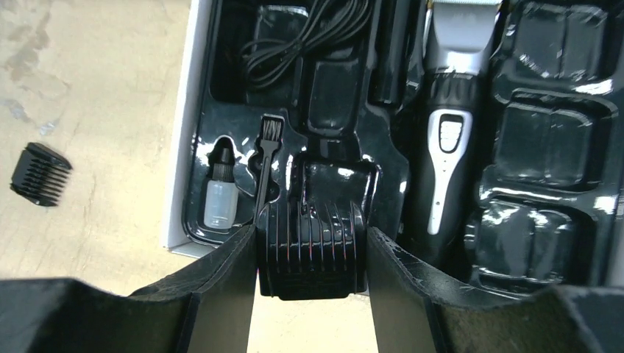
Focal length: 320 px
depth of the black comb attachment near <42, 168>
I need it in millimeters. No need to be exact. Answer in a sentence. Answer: The black comb attachment near <42, 168> appears at a camera distance of 291mm.
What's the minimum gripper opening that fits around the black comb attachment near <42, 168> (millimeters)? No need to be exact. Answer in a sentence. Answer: The real-world width of the black comb attachment near <42, 168> is close to 44mm.
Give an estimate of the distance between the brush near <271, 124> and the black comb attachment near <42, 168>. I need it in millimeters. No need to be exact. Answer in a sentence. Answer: The actual distance between the brush near <271, 124> and the black comb attachment near <42, 168> is close to 241mm.
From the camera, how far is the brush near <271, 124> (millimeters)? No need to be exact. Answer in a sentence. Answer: Seen from the camera, the brush near <271, 124> lies at a depth of 205mm.
